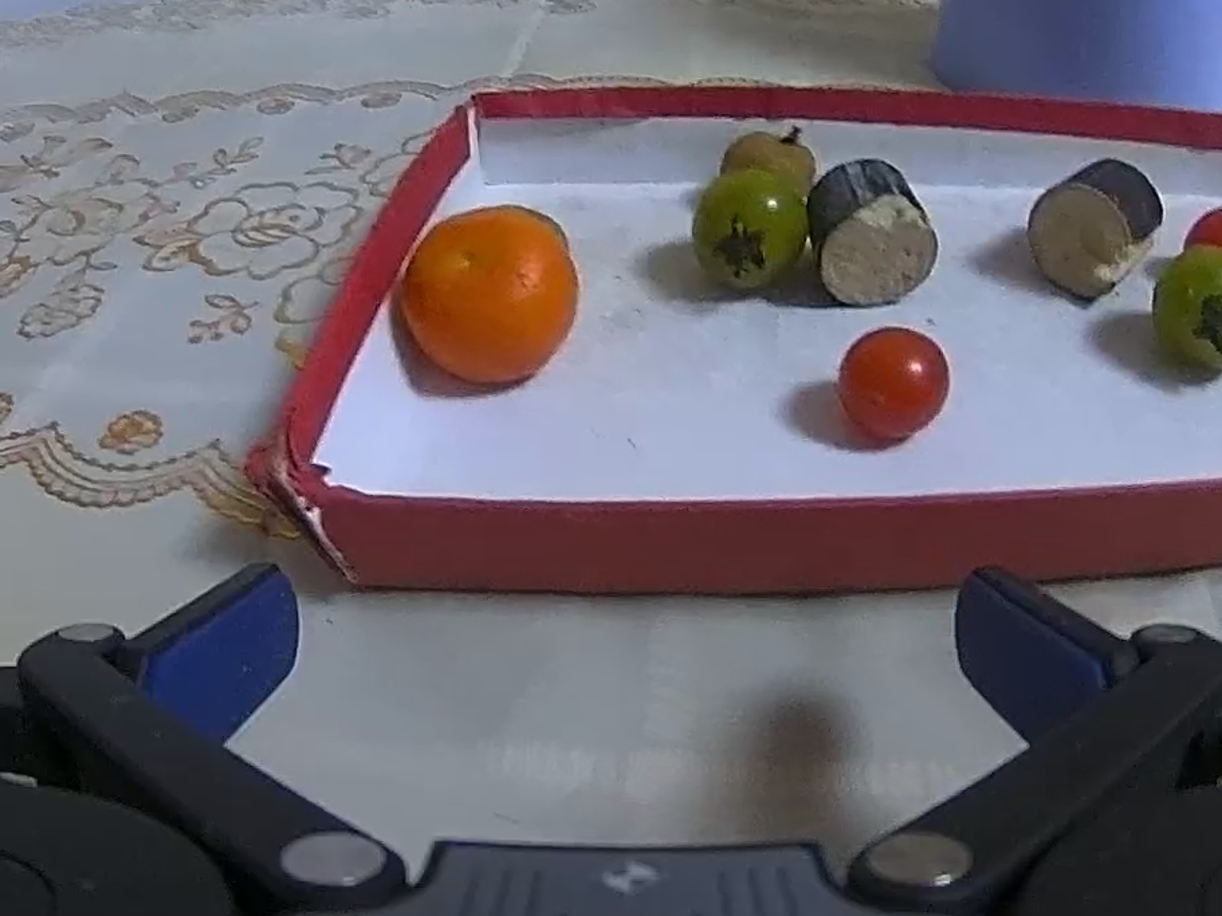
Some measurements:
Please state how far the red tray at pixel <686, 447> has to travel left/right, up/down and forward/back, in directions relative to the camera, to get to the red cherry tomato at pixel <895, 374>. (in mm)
right 47 mm; up 17 mm; back 11 mm

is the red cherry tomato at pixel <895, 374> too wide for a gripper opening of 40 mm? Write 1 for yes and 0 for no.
0

